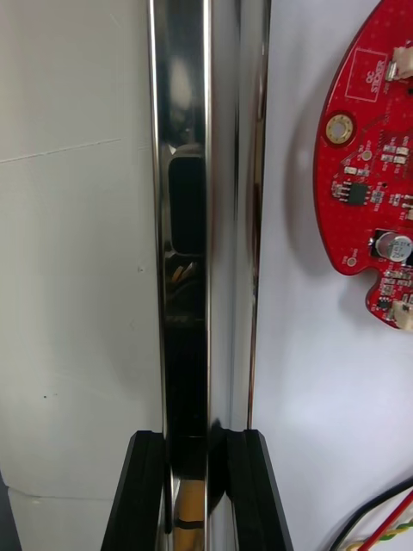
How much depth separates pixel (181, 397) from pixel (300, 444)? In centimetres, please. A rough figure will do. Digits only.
3
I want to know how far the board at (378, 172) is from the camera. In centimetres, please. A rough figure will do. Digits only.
8
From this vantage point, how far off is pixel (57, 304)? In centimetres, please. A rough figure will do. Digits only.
11
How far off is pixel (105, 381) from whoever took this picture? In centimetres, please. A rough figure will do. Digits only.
12
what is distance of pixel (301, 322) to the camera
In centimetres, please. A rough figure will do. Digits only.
10
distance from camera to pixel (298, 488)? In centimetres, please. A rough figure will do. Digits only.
12
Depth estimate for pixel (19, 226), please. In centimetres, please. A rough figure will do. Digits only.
10
